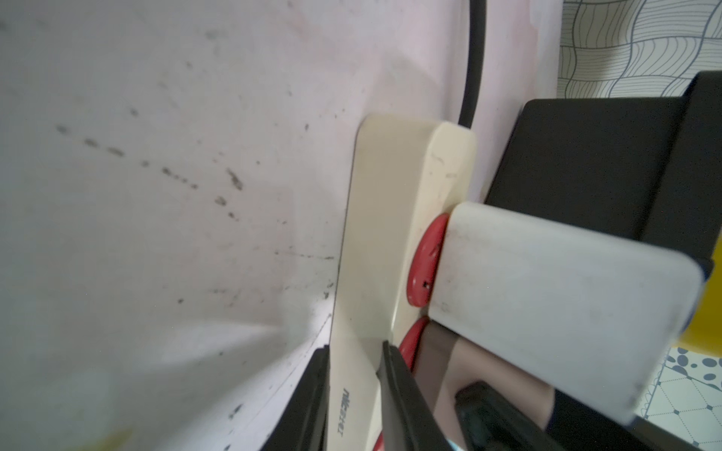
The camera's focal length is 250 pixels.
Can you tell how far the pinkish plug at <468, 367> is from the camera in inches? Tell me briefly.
The depth is 3.5 in.
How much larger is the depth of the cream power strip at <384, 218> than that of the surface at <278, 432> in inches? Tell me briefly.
0.9 in farther.
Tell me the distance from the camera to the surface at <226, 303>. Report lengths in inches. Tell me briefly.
2.6 in, roughly.
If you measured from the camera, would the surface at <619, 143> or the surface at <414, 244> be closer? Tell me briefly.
Going with the surface at <414, 244>.
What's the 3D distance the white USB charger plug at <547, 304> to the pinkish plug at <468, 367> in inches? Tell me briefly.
They're about 1.3 in apart.
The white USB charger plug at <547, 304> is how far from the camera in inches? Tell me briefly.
The depth is 2.9 in.
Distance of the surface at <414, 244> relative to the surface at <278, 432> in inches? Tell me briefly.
Looks like 2.3 in.
